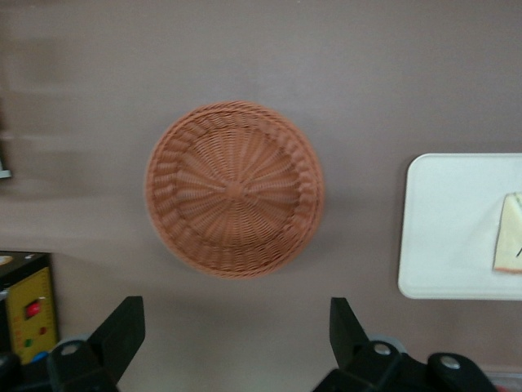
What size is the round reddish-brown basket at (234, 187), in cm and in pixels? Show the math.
Actual size ≈ 29.0 cm
Edge pixels: (234, 101), (234, 278)
Size in the image = 278 - 101 = 177 px
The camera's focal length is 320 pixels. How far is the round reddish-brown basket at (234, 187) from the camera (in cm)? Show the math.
Distance = focal length × actual size / size in the image = 320 × 29.0 / 177 = 52.4 cm
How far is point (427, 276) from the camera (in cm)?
58.2
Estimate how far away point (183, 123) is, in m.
0.49
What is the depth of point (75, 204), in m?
0.59
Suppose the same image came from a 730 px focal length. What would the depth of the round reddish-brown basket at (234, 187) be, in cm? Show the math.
Distance = focal length × actual size / size in the image = 730 × 29.0 / 177 = 119.6 cm
